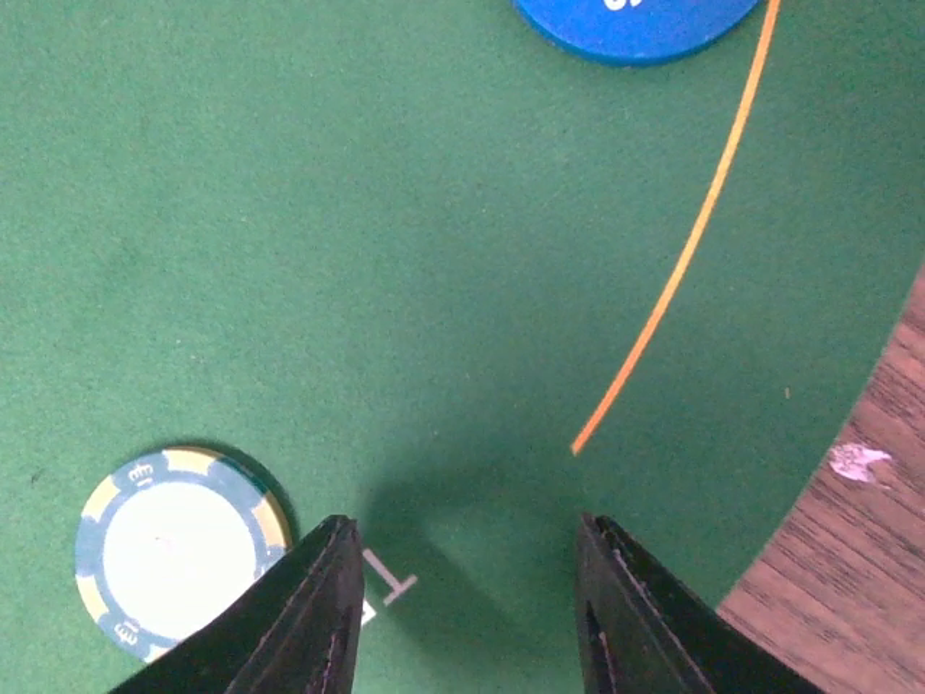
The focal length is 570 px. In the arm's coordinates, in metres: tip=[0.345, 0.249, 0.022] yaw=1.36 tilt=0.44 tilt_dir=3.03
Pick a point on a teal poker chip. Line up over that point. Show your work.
Teal poker chip: at (181, 528)
Spot straight below the gripper: (470, 541)
Offset right in the image: about -0.052 m
Offset up in the image: about 0.002 m
Image right, in the arm's axes = (cos(yaw), sin(yaw)) = (cos(1.36), sin(1.36)) = (0.209, 0.978)
Image up, in the arm's axes = (-sin(yaw), cos(yaw)) = (-0.978, 0.209)
Move = offset right * image right + offset up * image up = -0.052 * (0.209, 0.978) + 0.002 * (-0.978, 0.209) = (-0.013, -0.050) m
Target = tip + move = (0.345, 0.249) + (-0.013, -0.050) = (0.332, 0.199) m
Distance to move = sqrt((-0.013)^2 + (-0.050)^2) = 0.052 m
Lined up already (within 0.02 m)? 0.052 >= 0.02, so no
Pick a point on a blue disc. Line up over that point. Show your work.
Blue disc: at (614, 32)
Spot straight below the gripper: (470, 541)
Offset right in the image: about 0.025 m
Offset up in the image: about 0.086 m
Image right, in the arm's axes = (cos(yaw), sin(yaw)) = (cos(1.36), sin(1.36)) = (0.209, 0.978)
Image up, in the arm's axes = (-sin(yaw), cos(yaw)) = (-0.978, 0.209)
Move = offset right * image right + offset up * image up = 0.025 * (0.209, 0.978) + 0.086 * (-0.978, 0.209) = (-0.079, 0.042) m
Target = tip + move = (0.345, 0.249) + (-0.079, 0.042) = (0.266, 0.291) m
Distance to move = sqrt((-0.079)^2 + 0.042^2) = 0.089 m
Lined up already (within 0.02 m)? 0.089 >= 0.02, so no
